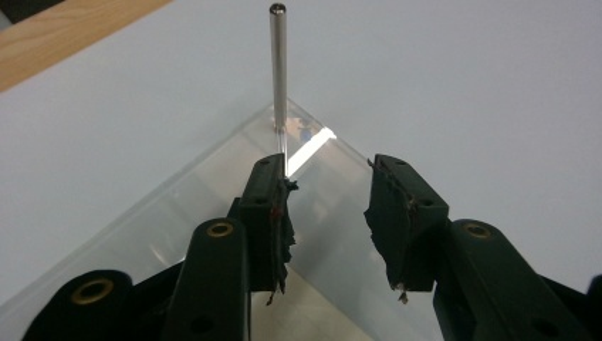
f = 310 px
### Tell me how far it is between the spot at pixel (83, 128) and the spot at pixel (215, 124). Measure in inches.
The 3D distance between the spot at pixel (83, 128) and the spot at pixel (215, 124) comes to 2.8 inches.

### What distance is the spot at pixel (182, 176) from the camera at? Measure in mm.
Measured from the camera, the spot at pixel (182, 176) is 154 millimeters away.

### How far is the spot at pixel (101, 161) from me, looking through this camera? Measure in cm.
The spot at pixel (101, 161) appears at a camera distance of 15.8 centimeters.

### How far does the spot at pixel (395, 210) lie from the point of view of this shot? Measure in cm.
The camera sees the spot at pixel (395, 210) at a depth of 8.4 centimeters.

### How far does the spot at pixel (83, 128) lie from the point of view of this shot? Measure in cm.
From where the picture was taken, the spot at pixel (83, 128) is about 16.7 centimeters away.

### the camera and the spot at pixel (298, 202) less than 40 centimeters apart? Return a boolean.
true

